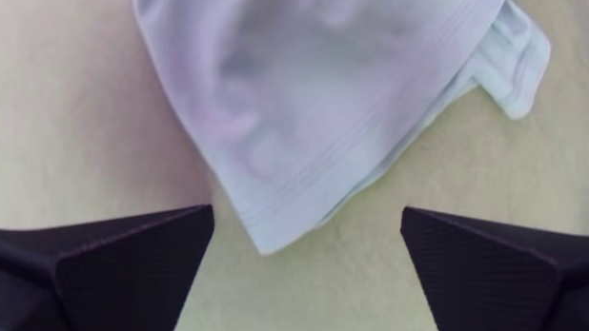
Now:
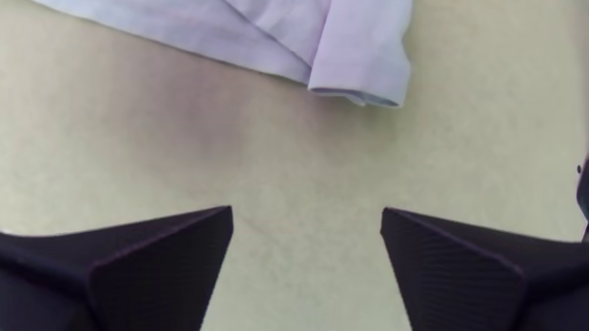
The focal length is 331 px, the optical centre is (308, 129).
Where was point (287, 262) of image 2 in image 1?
out of view
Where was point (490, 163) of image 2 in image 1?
out of view
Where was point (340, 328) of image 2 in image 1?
out of view
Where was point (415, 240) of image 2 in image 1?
on the gripper
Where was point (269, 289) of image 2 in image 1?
out of view
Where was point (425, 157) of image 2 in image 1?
out of view
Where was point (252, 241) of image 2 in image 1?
out of view
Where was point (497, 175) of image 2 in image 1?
out of view
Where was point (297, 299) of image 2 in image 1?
out of view
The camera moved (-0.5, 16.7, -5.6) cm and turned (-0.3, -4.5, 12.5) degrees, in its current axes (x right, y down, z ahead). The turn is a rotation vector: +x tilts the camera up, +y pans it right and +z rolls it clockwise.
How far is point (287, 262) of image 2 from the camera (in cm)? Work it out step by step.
Match in image 1: out of view, so can't triangulate
Estimated depth ≈ 14.4 cm
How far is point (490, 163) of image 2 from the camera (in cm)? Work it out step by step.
Match in image 1: out of view, so can't triangulate
Estimated depth ≈ 18.0 cm
